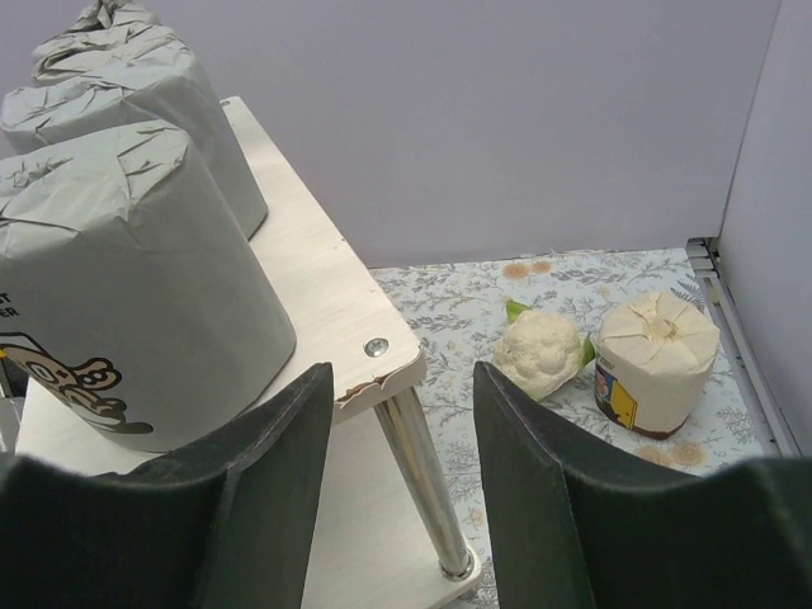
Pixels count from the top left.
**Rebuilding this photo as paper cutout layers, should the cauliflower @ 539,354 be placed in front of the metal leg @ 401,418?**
No

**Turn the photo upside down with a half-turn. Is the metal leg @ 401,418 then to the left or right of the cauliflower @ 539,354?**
Right

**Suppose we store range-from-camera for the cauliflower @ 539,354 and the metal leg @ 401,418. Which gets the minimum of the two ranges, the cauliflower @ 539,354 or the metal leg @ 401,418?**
The metal leg

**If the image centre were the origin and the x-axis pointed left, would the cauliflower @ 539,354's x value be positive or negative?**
Negative

